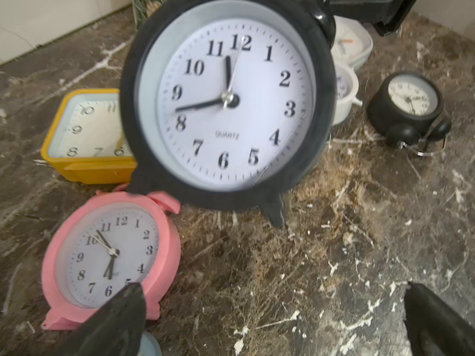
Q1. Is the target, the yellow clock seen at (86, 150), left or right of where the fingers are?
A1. From what I can see, left.

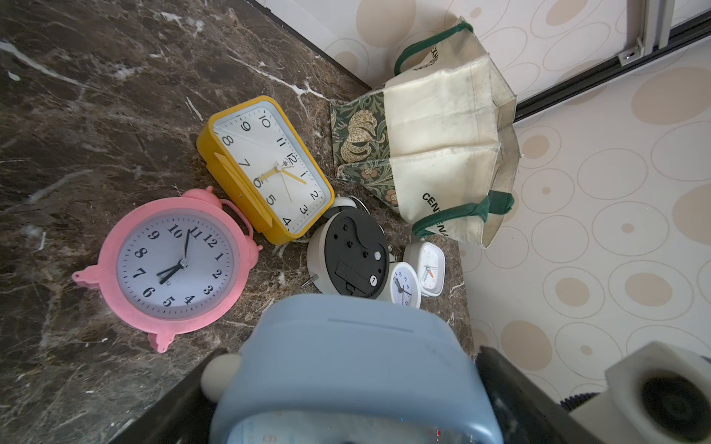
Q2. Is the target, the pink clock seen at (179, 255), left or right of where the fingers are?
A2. From what I can see, left.

